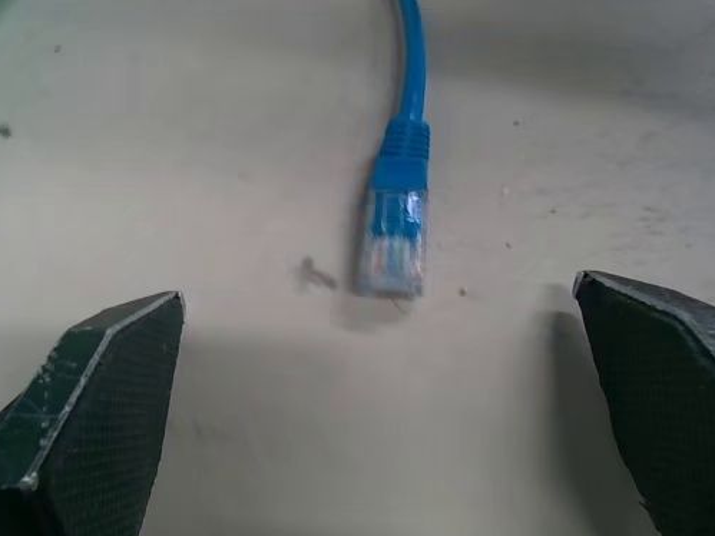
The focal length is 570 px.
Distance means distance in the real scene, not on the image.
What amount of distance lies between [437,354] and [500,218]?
33 millimetres

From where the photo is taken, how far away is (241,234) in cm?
11.2

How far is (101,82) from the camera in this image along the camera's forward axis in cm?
13.2

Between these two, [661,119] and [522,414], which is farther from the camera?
[661,119]

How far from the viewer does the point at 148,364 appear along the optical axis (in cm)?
8.2

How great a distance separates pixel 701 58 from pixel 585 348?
3.64 inches

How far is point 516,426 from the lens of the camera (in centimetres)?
9.6

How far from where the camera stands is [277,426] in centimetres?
9.4

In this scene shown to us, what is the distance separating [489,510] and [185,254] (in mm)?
71

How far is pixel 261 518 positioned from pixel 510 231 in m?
0.072

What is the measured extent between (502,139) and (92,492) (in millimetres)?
105

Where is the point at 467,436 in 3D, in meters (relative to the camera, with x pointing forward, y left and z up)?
(0.095, -0.018, -0.028)

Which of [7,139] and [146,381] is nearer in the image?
[146,381]

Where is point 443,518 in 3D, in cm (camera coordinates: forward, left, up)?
(8.8, -1.3, -3.9)

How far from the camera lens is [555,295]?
0.359ft

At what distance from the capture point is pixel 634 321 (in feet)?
0.272

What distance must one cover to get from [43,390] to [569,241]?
97 mm

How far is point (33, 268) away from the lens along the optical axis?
105 millimetres

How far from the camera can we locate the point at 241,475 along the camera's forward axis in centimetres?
8.9

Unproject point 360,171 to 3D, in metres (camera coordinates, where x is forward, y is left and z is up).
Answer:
(0.121, -0.001, 0.021)

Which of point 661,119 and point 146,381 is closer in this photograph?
point 146,381
